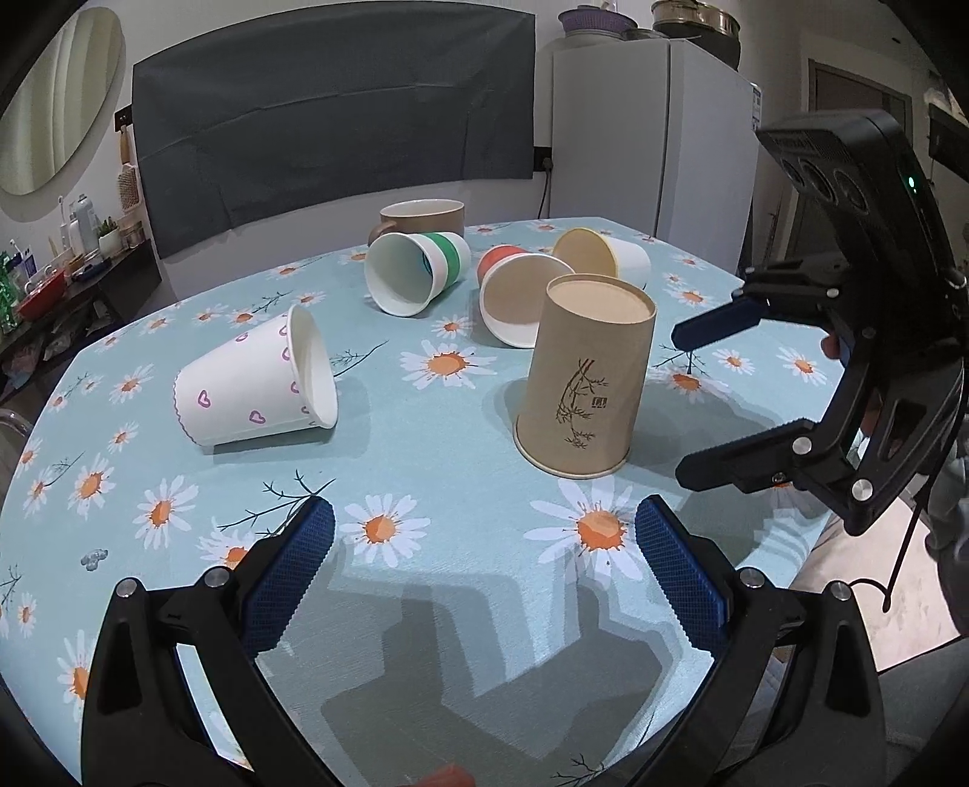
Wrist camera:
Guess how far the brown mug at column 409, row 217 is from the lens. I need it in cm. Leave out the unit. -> 35.5
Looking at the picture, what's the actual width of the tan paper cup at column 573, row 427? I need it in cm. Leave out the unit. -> 5.4
